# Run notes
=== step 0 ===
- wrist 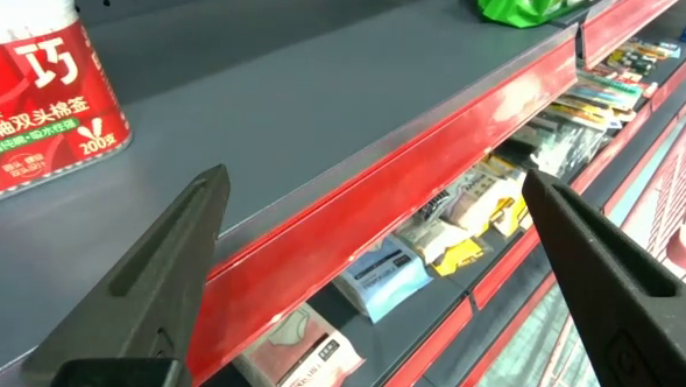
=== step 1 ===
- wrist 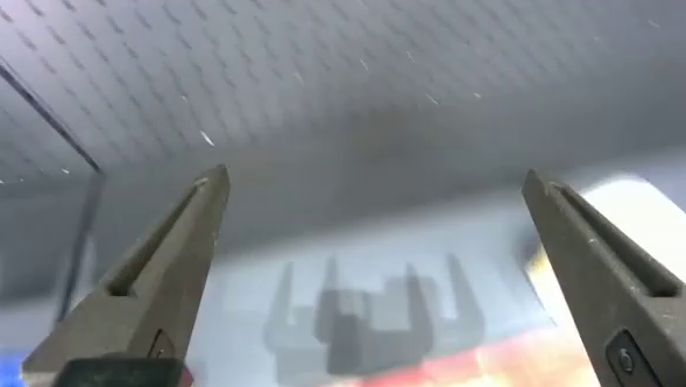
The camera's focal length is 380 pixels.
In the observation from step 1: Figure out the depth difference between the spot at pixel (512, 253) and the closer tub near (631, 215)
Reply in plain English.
It's 8 cm deeper.
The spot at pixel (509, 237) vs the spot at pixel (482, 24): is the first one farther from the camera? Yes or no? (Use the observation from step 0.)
Yes
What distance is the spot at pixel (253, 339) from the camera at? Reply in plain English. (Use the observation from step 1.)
32 cm, roughly.
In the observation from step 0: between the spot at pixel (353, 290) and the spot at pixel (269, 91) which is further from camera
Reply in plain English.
Looks like the spot at pixel (353, 290).
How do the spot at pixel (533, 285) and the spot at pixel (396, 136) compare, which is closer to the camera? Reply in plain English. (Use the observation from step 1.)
That's the spot at pixel (533, 285).
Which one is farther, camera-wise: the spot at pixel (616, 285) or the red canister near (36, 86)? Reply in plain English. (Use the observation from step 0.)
That's the red canister near (36, 86).
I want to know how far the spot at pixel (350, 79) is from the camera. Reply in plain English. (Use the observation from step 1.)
Roughly 44 cm from the viewpoint.
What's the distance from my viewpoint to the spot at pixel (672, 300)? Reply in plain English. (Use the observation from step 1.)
About 8 cm.
